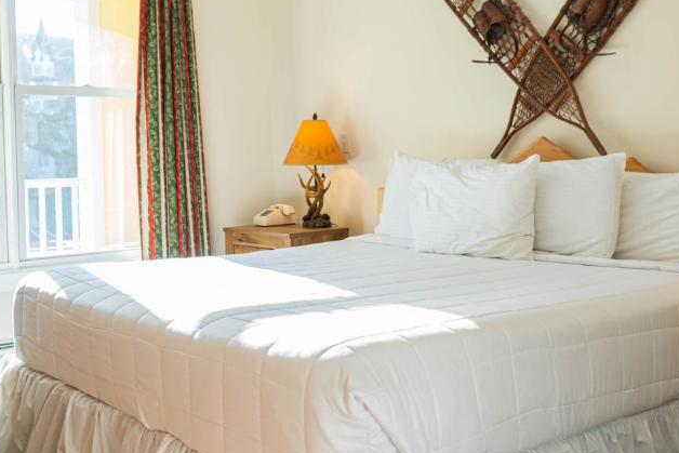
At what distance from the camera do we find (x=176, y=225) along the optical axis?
465 centimetres

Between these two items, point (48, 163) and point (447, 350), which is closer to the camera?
point (447, 350)

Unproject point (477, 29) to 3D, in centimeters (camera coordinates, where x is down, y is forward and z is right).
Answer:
(-89, 379, 62)

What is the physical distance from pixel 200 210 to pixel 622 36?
2.45 m

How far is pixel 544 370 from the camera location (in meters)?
2.06

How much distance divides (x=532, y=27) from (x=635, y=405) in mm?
1843

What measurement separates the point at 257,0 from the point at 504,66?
191cm

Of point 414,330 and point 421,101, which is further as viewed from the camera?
point 421,101

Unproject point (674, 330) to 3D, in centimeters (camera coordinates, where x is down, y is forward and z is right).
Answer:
(29, 243, 93)

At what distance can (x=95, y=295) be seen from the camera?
2562 millimetres

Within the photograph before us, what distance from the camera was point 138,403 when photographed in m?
2.21

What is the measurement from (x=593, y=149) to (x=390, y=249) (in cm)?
92

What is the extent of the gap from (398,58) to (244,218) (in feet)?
4.58

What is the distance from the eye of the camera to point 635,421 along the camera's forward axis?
7.75 feet

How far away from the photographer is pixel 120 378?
2.30 m

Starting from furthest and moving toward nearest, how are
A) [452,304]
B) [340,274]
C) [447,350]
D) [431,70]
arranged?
1. [431,70]
2. [340,274]
3. [452,304]
4. [447,350]

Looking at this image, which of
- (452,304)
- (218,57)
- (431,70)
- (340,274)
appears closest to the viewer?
(452,304)

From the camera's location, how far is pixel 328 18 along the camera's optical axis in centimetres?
475

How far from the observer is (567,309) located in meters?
2.23

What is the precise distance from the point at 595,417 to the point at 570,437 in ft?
0.29

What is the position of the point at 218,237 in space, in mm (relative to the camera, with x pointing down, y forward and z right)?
(64, 4918, -717)

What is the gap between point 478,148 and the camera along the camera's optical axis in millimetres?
3946

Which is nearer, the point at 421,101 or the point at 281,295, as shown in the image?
the point at 281,295
